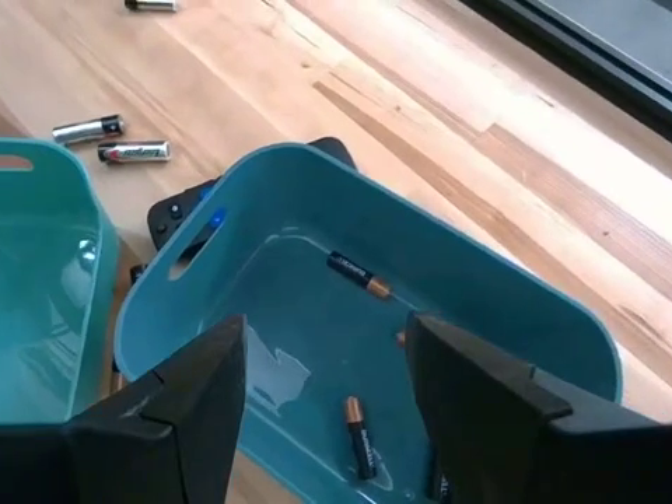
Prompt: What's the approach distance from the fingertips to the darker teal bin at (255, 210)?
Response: About 164 mm

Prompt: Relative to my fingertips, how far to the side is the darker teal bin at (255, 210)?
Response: Left 31 mm

